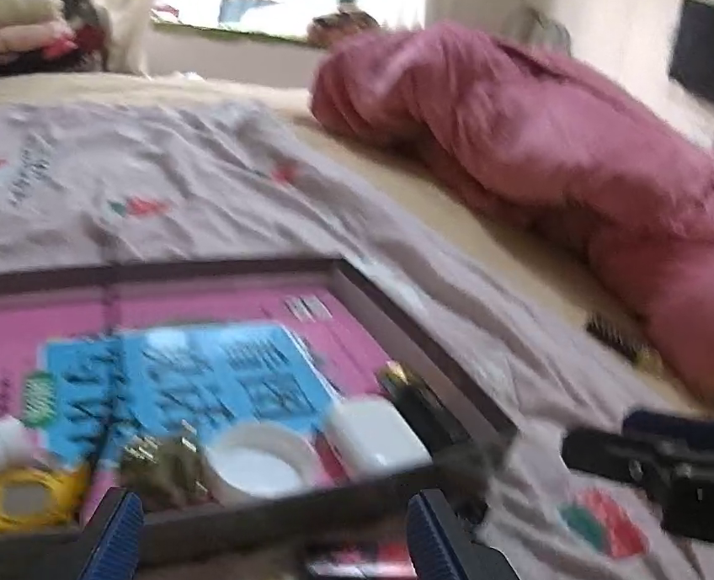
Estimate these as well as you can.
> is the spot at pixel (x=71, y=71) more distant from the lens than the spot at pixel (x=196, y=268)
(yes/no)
Yes.
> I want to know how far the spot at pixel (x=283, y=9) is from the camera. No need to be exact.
3.4 m.
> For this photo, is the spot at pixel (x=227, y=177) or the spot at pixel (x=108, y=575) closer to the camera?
The spot at pixel (x=108, y=575).
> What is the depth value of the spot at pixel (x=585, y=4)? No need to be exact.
2.6 m.
